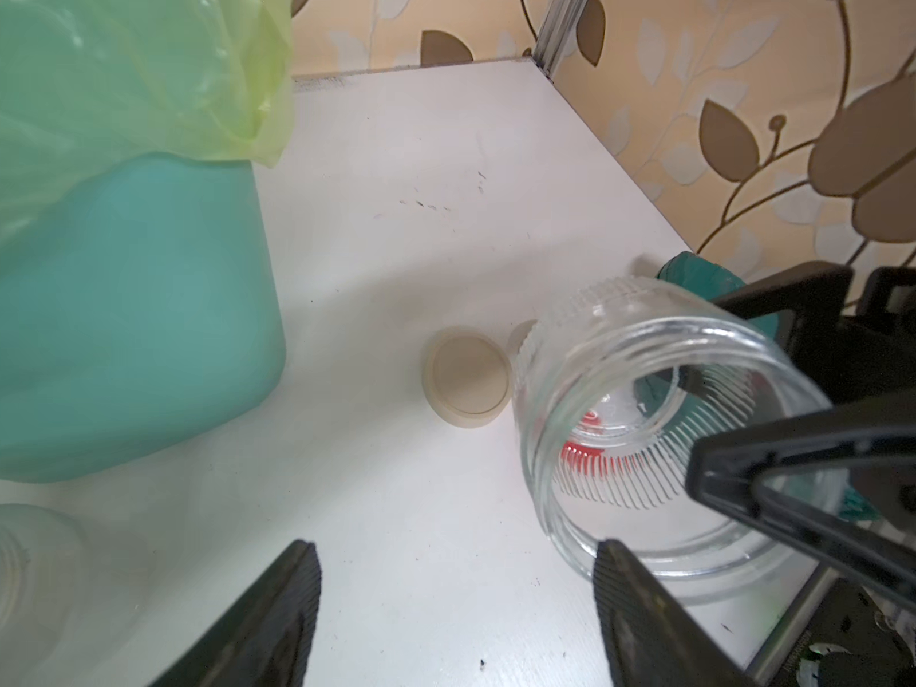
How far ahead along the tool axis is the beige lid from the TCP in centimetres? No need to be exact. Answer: 23 cm.
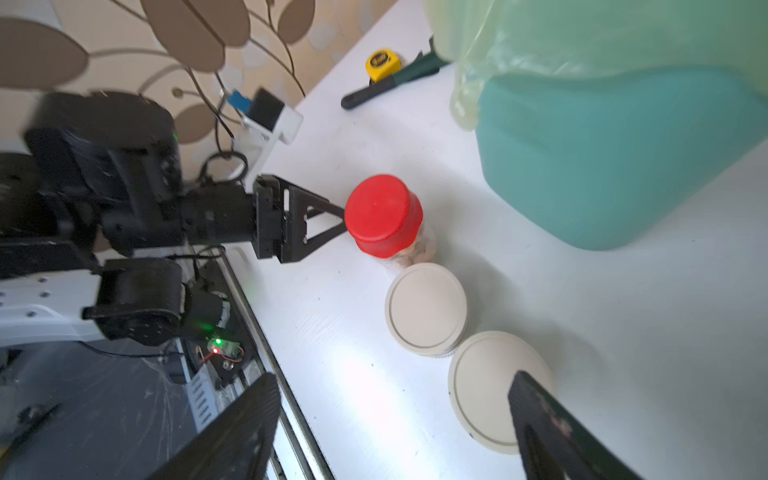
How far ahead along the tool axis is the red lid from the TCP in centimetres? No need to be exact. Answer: 16 cm.
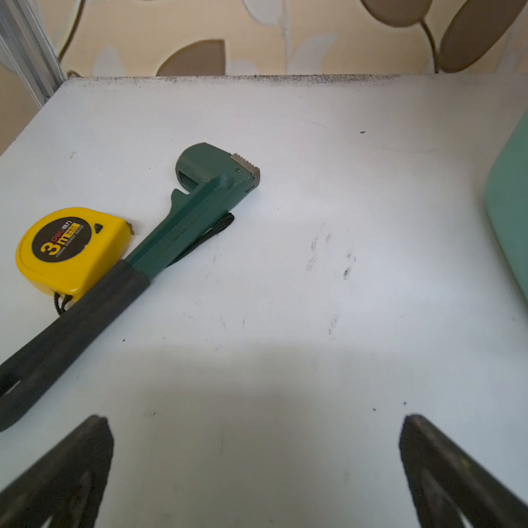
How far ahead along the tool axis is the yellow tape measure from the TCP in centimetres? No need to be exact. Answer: 11 cm.
